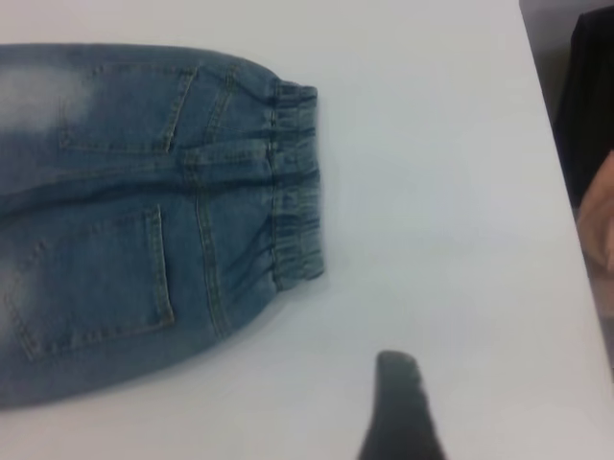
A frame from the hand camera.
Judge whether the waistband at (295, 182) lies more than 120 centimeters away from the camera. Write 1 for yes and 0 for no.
0
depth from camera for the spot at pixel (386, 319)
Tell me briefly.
Looks like 44.6 centimeters.
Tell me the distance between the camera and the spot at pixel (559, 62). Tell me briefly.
73.5 centimeters from the camera.
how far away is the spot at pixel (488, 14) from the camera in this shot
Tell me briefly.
60.5 centimeters from the camera.
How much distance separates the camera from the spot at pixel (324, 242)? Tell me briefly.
It's roughly 48.4 centimeters from the lens.
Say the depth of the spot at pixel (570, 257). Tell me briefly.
Somewhere near 46.0 centimeters.
